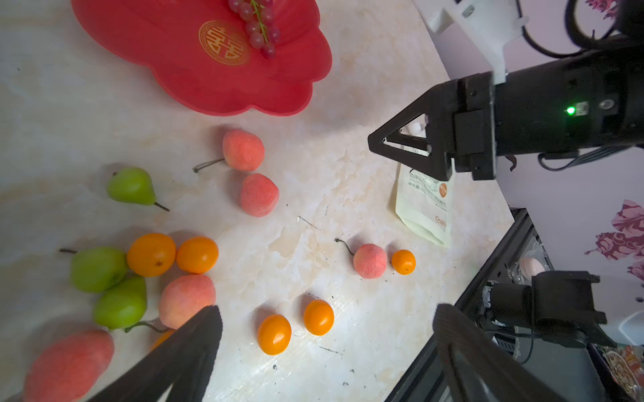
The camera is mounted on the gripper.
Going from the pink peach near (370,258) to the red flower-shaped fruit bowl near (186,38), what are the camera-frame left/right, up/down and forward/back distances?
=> left: 0.217 meters, up: 0.244 meters and back: 0.014 meters
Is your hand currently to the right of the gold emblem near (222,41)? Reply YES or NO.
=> YES
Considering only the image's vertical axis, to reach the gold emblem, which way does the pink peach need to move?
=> up
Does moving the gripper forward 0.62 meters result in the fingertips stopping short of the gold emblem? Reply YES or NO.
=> NO
